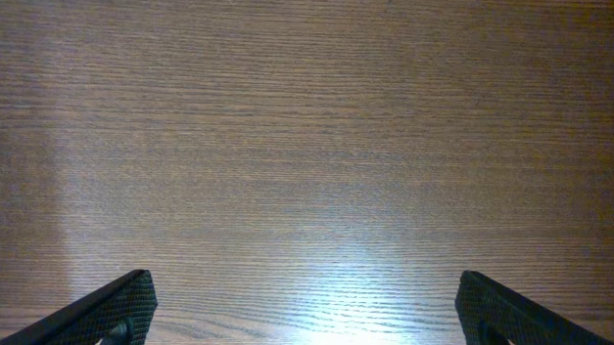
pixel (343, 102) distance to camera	24 centimeters.
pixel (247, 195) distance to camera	25 centimeters.
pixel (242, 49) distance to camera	23 centimeters.
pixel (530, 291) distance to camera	28 centimeters.
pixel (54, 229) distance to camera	24 centimeters.
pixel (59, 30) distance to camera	22 centimeters.
